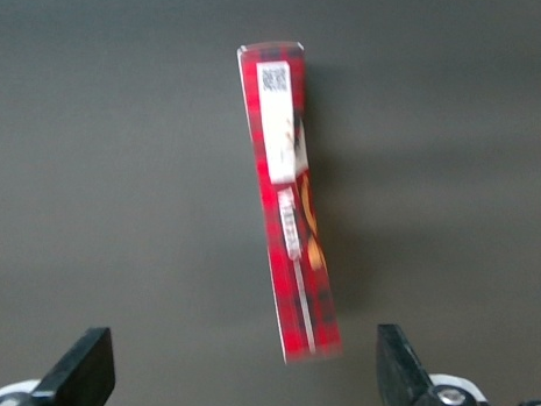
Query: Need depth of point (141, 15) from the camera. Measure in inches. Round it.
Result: About 15 in
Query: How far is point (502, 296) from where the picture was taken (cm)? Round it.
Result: About 42 cm
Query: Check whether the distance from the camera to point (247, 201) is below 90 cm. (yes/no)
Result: Yes
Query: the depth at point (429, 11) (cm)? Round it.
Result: About 37 cm
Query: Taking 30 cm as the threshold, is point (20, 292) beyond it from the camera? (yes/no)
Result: Yes
